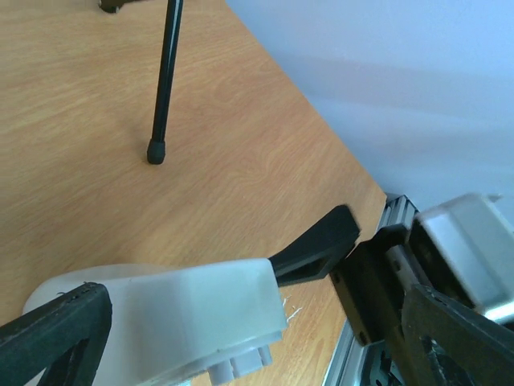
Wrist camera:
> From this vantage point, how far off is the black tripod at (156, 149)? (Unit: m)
0.319 meters.
